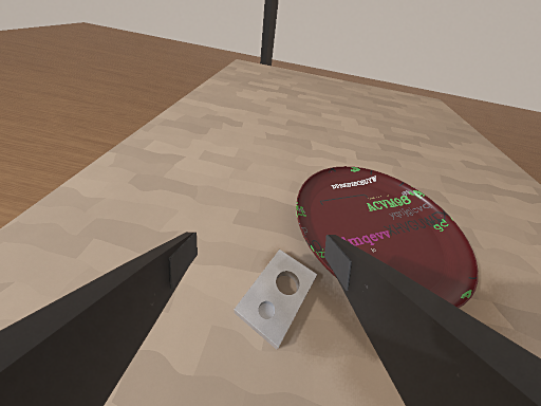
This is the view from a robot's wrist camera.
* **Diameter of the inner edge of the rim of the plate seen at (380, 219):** 20.0 centimetres
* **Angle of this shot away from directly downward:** 43°
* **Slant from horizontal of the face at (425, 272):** 0°
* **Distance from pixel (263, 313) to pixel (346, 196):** 18.8 centimetres
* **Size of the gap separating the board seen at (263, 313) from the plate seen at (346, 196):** 1.0 centimetres
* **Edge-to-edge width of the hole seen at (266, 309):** 1.4 centimetres
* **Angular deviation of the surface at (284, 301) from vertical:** 90°
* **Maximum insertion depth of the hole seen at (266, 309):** 0.7 centimetres
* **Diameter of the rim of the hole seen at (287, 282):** 2.2 centimetres
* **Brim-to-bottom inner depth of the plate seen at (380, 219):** 1.5 centimetres
